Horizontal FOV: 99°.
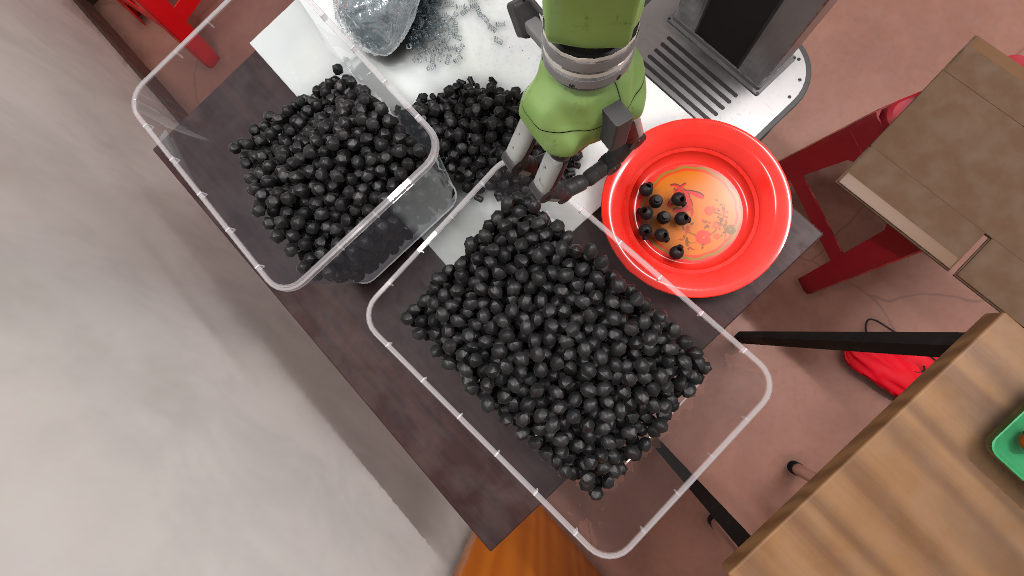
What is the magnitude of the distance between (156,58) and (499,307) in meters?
1.807

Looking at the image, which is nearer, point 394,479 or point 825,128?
point 394,479

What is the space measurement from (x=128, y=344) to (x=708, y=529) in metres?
1.351

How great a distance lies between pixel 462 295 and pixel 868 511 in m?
0.534

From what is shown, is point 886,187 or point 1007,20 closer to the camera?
point 886,187

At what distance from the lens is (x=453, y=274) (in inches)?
22.55

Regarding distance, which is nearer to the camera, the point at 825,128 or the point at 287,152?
the point at 287,152

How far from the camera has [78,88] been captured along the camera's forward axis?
3.365ft

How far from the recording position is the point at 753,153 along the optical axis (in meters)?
0.589

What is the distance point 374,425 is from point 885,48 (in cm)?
174.0

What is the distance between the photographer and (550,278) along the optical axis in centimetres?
54.6

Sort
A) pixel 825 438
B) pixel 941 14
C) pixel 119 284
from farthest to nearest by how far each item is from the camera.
pixel 941 14, pixel 825 438, pixel 119 284

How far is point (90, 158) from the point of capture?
0.838m

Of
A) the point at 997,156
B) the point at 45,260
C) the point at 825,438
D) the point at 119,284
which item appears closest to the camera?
the point at 45,260

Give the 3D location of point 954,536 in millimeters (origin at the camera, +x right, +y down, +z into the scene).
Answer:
(490, 275, 490)

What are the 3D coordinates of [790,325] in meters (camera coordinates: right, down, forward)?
(0.783, 0.105, 1.244)

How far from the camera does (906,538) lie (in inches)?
19.46

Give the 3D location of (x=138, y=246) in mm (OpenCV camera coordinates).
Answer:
(-632, -70, 748)

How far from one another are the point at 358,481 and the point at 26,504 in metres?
0.427

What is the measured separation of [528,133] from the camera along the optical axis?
35.8cm

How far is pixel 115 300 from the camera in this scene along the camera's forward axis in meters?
0.613

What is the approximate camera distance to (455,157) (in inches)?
24.69

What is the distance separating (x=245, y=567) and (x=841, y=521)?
25.95 inches
